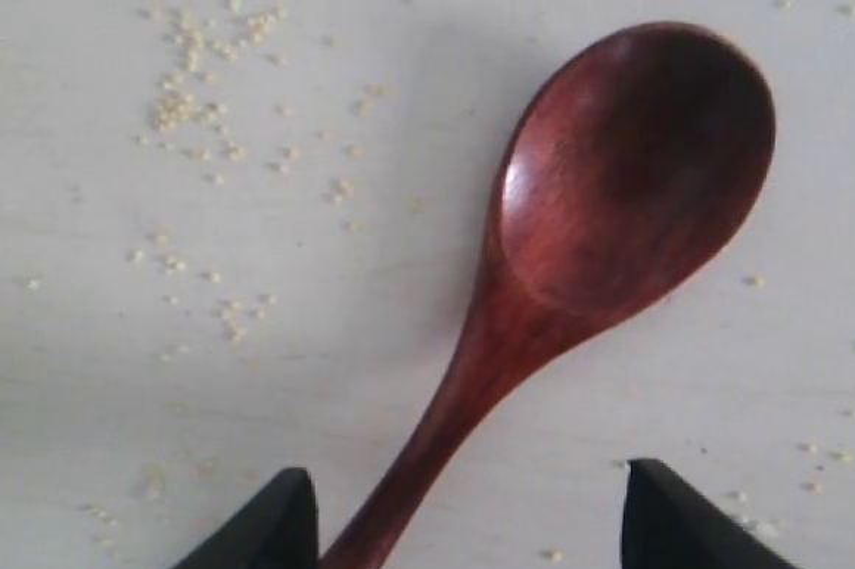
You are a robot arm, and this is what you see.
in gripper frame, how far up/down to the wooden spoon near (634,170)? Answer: up 52 mm
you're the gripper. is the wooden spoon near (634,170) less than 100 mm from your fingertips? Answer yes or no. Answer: yes
